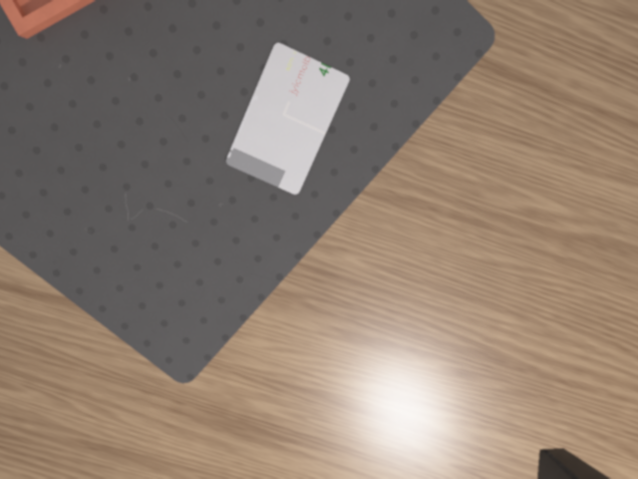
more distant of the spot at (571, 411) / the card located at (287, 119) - The spot at (571, 411).
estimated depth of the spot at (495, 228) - 0.379 m.
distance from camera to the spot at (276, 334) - 0.383 m.
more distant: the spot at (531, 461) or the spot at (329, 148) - The spot at (531, 461).
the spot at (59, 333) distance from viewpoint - 0.372 m.
